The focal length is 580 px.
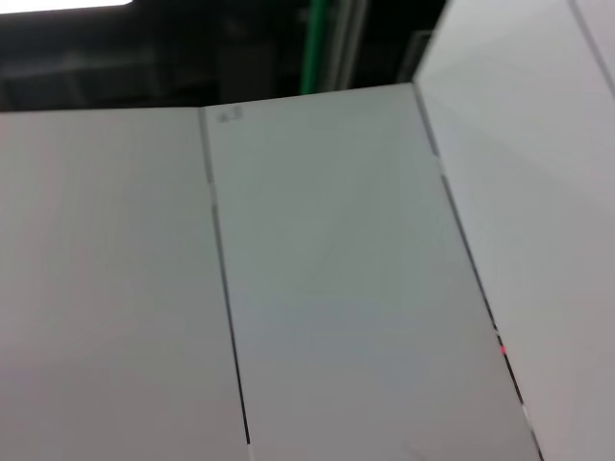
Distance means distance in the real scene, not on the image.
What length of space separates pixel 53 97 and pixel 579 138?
7.634ft

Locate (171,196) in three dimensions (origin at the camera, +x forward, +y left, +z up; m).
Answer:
(0.901, 0.220, 0.055)

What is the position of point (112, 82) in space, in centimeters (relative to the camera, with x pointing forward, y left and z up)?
(247.0, 84.6, 63.1)

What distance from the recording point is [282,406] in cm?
79.7

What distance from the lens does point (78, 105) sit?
8.278ft

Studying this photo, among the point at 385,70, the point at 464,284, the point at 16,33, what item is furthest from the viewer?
the point at 385,70

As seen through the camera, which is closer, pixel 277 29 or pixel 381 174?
pixel 381 174

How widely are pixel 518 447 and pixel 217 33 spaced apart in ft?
6.727

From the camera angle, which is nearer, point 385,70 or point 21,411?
point 21,411

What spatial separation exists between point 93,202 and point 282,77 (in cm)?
187.7

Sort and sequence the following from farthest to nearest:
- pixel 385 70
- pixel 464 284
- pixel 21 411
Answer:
pixel 385 70, pixel 464 284, pixel 21 411

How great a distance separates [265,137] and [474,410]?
52.5cm

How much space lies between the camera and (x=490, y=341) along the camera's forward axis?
0.854 metres

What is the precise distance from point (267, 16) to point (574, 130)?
1.933 metres

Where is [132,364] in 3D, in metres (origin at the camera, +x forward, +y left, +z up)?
(0.800, 0.248, -0.182)

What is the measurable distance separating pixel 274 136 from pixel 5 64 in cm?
181.3

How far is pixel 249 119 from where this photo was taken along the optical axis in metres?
0.971

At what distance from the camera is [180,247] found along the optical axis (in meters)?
0.871

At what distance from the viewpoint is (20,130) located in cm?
91.6

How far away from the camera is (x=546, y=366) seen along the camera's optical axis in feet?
2.513

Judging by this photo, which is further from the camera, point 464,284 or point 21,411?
point 464,284

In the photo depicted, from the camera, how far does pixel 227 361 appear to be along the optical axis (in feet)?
2.669

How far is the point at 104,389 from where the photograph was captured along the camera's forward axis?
0.785 metres
